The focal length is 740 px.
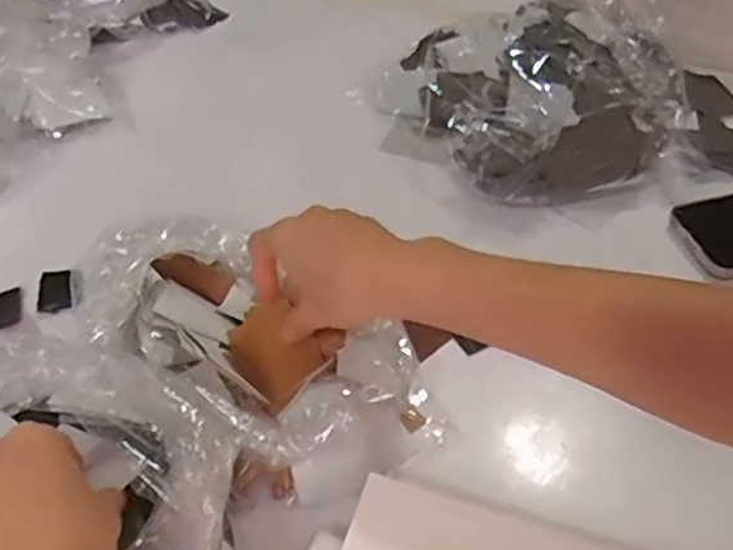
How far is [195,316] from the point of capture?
1.619 ft

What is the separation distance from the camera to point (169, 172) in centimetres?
67.0

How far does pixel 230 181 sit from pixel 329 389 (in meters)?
0.278

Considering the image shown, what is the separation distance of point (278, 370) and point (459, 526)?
0.490 feet

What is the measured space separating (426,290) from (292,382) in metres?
0.140

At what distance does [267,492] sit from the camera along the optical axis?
0.439 m

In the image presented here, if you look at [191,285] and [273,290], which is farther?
[191,285]

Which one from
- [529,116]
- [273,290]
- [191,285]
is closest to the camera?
[273,290]

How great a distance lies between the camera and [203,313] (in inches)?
19.73

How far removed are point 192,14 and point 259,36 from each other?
9.0 centimetres

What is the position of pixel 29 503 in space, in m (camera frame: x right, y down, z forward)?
(-0.131, 0.089, 0.293)

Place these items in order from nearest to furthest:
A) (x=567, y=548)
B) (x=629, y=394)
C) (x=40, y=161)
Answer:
(x=629, y=394) → (x=567, y=548) → (x=40, y=161)

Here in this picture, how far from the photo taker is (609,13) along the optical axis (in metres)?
0.667

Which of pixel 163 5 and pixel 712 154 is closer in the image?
pixel 712 154

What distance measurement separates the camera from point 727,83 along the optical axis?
0.722 meters

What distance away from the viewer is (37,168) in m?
0.665

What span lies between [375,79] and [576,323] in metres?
0.470

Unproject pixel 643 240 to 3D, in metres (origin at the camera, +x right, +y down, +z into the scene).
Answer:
(0.222, -0.027, 0.591)

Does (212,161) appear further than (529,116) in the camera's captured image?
Yes

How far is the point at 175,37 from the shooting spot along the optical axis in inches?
32.36

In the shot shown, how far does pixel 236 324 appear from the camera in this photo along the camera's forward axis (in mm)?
510

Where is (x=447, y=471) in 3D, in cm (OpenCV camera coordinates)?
(5.1, 12.3, 46.5)

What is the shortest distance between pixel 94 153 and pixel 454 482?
0.440 metres
